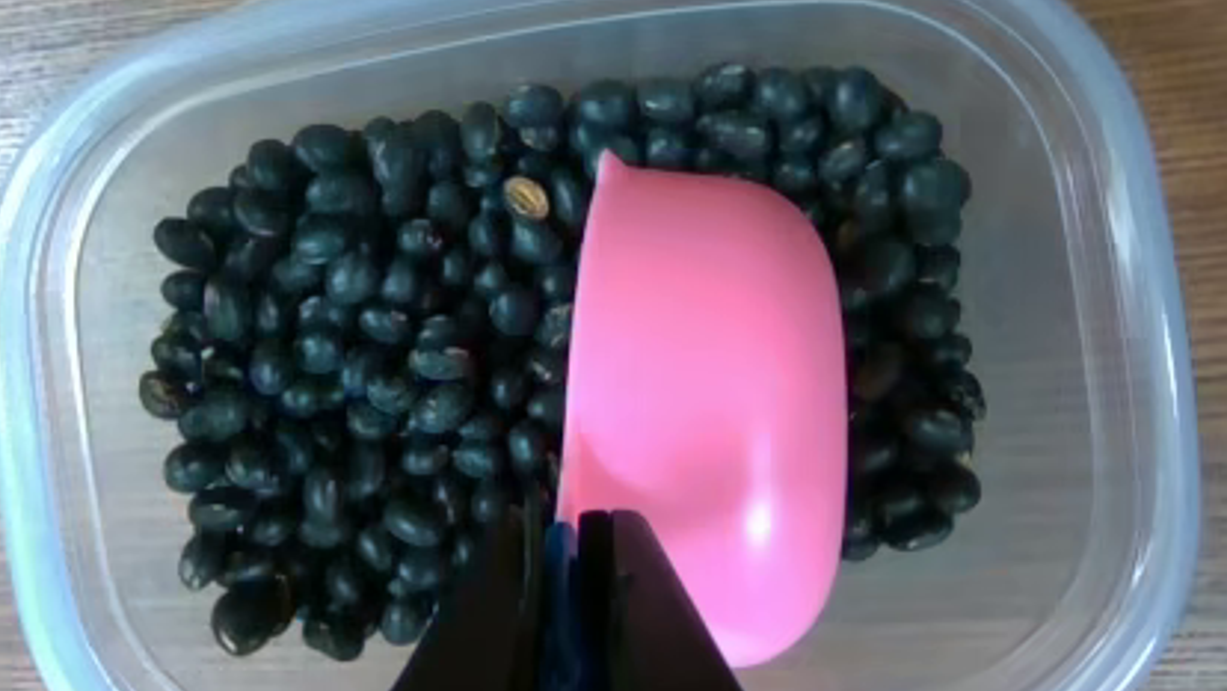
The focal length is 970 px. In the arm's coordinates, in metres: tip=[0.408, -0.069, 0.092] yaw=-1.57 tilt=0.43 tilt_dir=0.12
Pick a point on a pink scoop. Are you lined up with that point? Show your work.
Pink scoop: at (715, 464)
Spot straight below the gripper: (600, 372)
Error right in the picture: about 0.017 m
Error up in the picture: about 0.003 m
Picture right, in the arm's axes = (cos(yaw), sin(yaw)) = (cos(-1.57), sin(-1.57)) = (0.001, -1.000)
Picture up, in the arm's axes = (-sin(yaw), cos(yaw)) = (1.000, 0.001)
Move = error right * picture right + error up * picture up = 0.017 * (0.001, -1.000) + 0.003 * (1.000, 0.001) = (0.003, -0.017) m
New position = tip + move = (0.408, -0.069) + (0.003, -0.017) = (0.411, -0.086) m
Distance to move = sqrt(0.003^2 + (-0.017)^2) = 0.017 m
Lined up (within 0.02 m)? 0.017 < 0.02, so yes
